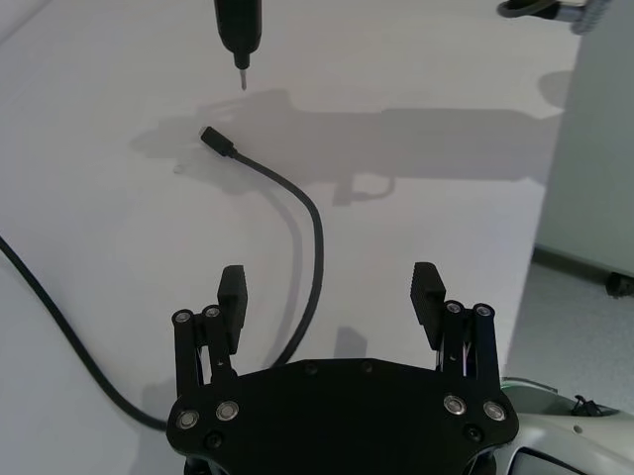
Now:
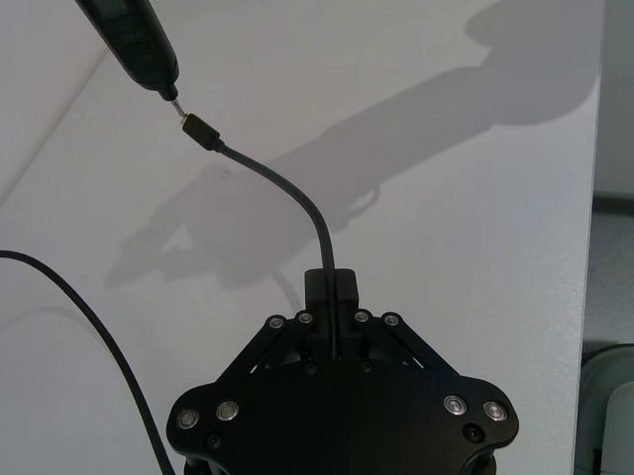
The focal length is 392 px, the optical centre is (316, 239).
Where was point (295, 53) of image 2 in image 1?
[286, 54]
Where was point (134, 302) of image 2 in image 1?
[62, 285]
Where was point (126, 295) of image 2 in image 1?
[53, 275]
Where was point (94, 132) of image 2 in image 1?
[46, 77]
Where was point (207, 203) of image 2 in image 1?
[164, 192]
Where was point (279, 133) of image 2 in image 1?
[255, 135]
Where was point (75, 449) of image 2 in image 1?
out of view
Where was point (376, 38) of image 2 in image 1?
[370, 61]
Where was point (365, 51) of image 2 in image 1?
[356, 72]
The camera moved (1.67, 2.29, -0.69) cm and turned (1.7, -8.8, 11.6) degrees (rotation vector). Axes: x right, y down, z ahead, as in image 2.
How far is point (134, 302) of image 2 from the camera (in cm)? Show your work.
Same point in image 1: (62, 285)
Lens distortion: small
Without the rotation = (62, 285) rotated by (-1.7, 8.8, -11.6) degrees = (153, 333)
Disparity in y = 333 - 302 = 31 px
Pixels from centre = 333 - 239 = 94 px
Depth = (focal length · move down - pixels from centre · move ahead) / disparity = (392 · 2.29 - 94 · (-0.69)) / 31 = (897.68 - (-64.86)) / 31 = 962.54 / 31 = 31.0 cm
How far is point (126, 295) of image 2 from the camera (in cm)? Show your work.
Same point in image 1: (53, 275)
Lens distortion: small
Without the rotation = (53, 275) rotated by (-1.7, 8.8, -11.6) degrees = (144, 326)
Disparity in y = 326 - 295 = 31 px
Pixels from centre = 326 - 239 = 87 px
Depth = (focal length · move down - pixels from centre · move ahead) / disparity = (392 · 2.29 - 87 · (-0.69)) / 31 = (897.68 - (-60.03)) / 31 = 957.71 / 31 = 30.9 cm
